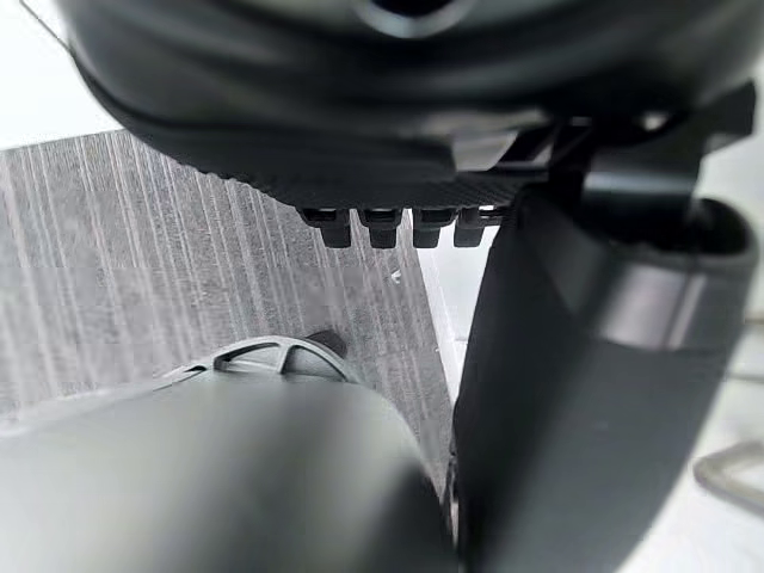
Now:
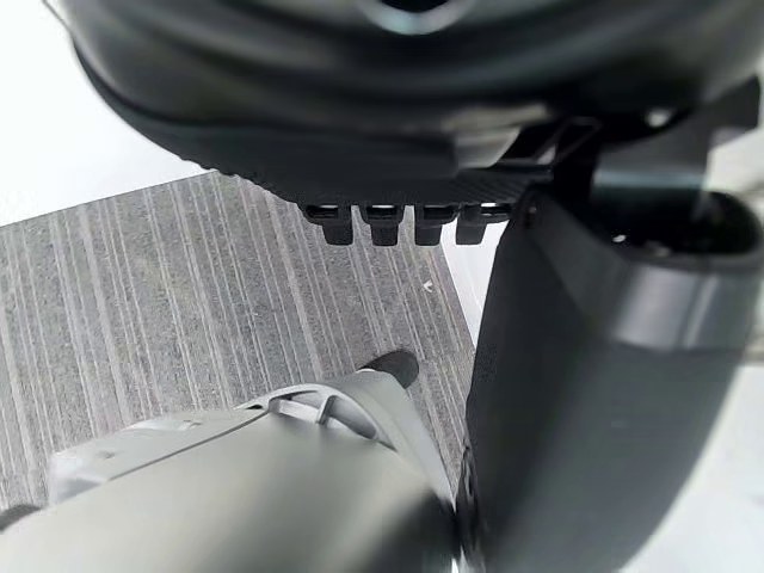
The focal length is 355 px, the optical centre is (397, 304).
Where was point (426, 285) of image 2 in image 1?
[394, 276]
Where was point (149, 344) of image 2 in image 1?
[82, 318]
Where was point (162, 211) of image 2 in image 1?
[97, 166]
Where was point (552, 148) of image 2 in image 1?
on the gripper
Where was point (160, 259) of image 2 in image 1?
[94, 222]
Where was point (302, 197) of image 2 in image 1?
on the gripper
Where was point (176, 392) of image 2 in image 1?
[112, 372]
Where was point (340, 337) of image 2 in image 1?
[298, 325]
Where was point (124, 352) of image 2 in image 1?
[53, 325]
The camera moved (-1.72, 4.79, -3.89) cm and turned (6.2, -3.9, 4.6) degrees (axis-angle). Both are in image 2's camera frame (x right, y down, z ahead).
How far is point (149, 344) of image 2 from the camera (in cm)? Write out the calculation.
Same point in image 1: (82, 318)
Lens distortion: small
Corrected for the turn = (82, 318) rotated by (-6.2, 3.9, -4.6) degrees = (122, 378)
Disparity in y = 378 − 344 = 34 px
Pixels from centre = 378 − 304 = 74 px
Depth = (focal length × move down − pixels from centre × move ahead) ÷ disparity = (355 × 4.79 − 74 × (-3.89)) ÷ 34 = (1700.45 − (-287.86)) ÷ 34 = 1988.31 ÷ 34 = 58.5 cm
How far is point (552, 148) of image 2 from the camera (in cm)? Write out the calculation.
Same point in image 1: it moves with the camera, so can't triangulate
Depth ≈ 5.1 cm
